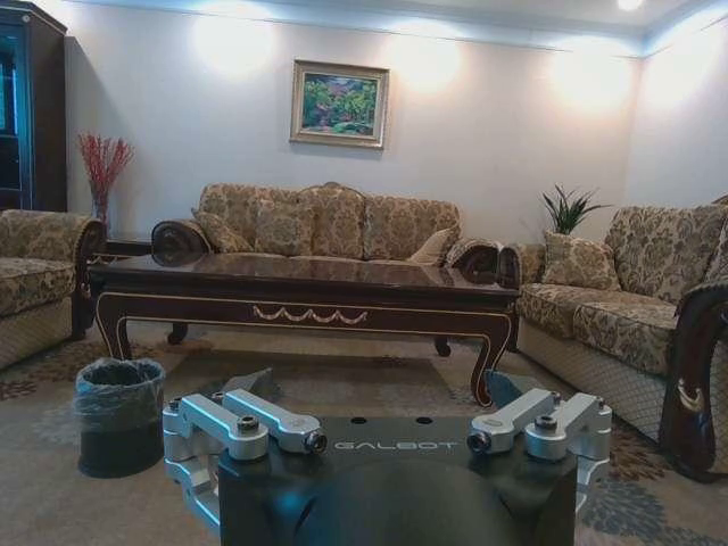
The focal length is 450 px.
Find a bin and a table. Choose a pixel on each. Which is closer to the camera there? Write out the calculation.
Bin: pixel (118, 413), depth ≈ 121.5 cm
Table: pixel (307, 274), depth ≈ 189.7 cm
Compare the depths: 121.5 < 189.7
Closer: bin
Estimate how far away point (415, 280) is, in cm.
193.3
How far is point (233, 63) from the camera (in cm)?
360.0
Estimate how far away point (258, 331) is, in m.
2.811
